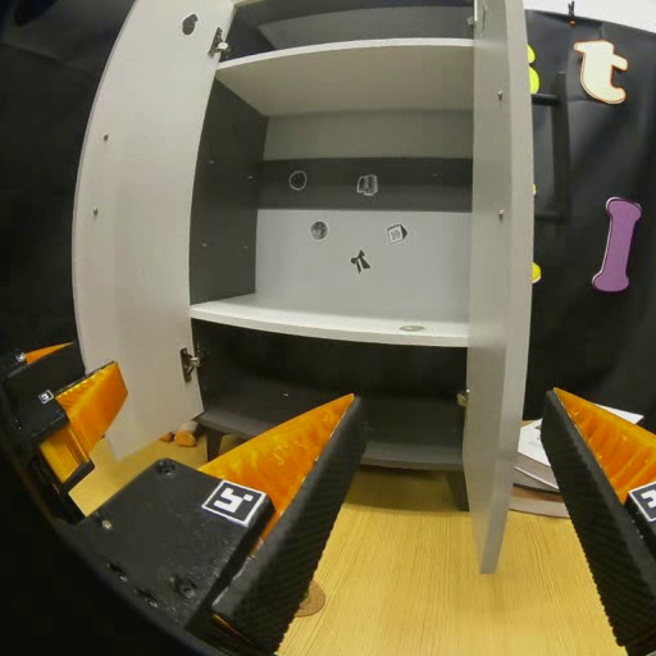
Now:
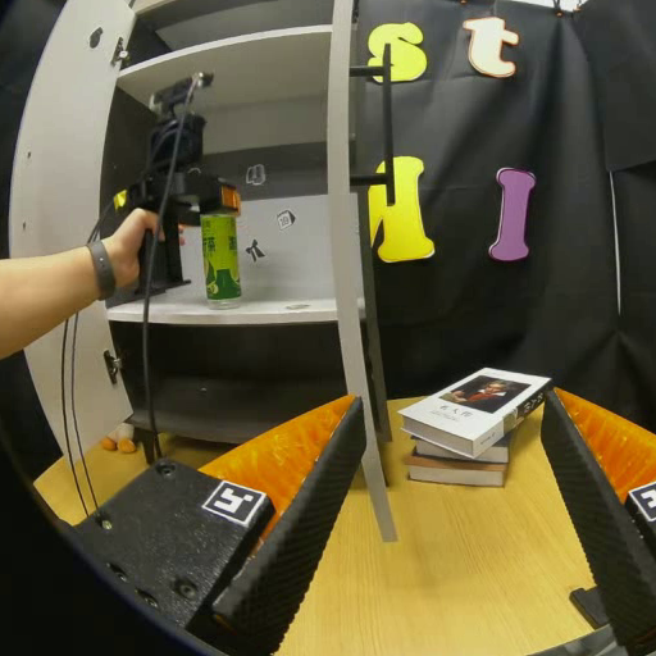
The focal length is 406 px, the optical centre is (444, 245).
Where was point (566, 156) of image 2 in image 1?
out of view
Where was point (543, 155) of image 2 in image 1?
[650, 187]
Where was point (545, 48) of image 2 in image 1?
[652, 75]
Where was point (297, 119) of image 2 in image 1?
[414, 132]
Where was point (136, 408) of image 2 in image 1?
[207, 406]
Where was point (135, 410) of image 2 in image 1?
[206, 409]
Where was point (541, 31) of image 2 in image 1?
[647, 57]
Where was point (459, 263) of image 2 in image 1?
[561, 291]
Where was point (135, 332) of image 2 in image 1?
[220, 331]
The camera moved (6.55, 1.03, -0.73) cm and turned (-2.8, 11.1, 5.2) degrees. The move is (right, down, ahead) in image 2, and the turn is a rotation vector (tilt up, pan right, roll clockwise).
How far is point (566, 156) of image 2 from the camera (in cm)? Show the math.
Same point in image 1: out of view, so can't triangulate
Estimated depth: about 126.2 cm
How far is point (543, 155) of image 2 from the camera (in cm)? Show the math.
Same point in image 1: (650, 187)
Lens distortion: too large to triangulate
Estimated depth: about 123.9 cm
